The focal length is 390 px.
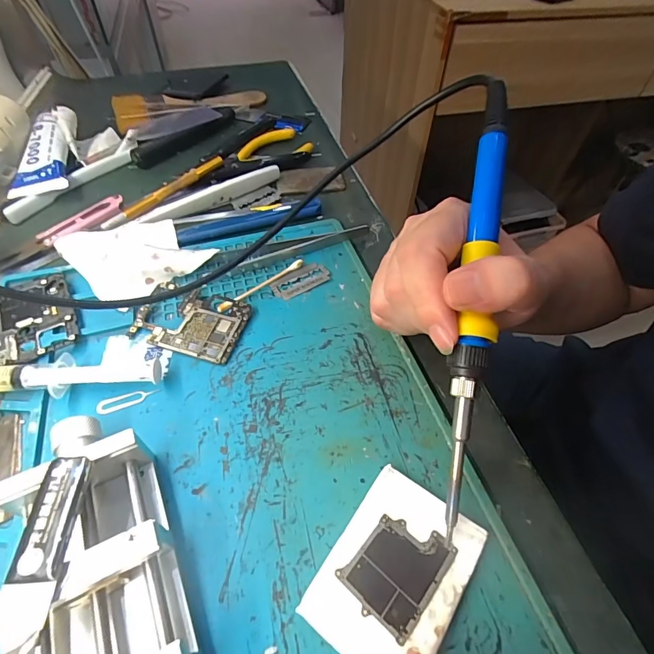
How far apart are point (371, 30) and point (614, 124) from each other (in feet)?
2.64

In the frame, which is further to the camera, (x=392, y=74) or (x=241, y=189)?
(x=392, y=74)

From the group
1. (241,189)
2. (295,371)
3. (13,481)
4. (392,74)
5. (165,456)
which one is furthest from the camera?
(392,74)

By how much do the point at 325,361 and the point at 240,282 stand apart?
8.9 cm

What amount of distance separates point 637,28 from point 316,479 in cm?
96.3

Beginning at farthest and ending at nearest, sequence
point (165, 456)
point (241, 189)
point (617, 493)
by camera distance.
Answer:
point (241, 189) > point (617, 493) > point (165, 456)

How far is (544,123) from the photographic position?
3.533 ft

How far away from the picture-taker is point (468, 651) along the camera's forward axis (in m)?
0.15

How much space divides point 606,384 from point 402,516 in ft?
0.73

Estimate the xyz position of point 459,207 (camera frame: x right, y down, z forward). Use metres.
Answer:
(0.065, -0.058, 0.192)

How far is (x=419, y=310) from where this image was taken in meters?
0.18

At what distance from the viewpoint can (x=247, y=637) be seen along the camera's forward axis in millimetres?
156

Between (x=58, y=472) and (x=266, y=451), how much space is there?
0.292ft

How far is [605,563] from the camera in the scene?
268 mm

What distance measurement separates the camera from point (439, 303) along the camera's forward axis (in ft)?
0.57

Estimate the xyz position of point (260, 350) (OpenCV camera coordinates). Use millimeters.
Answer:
(-41, 15, 241)

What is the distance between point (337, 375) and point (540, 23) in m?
0.77

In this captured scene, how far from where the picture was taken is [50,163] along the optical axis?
32.8 centimetres

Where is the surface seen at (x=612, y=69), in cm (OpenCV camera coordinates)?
(54.1, -48.8, 74.2)

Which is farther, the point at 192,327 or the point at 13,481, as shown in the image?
the point at 192,327

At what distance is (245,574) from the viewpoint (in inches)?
6.65

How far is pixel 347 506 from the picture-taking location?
7.35 inches

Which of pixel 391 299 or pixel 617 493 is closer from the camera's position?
pixel 391 299
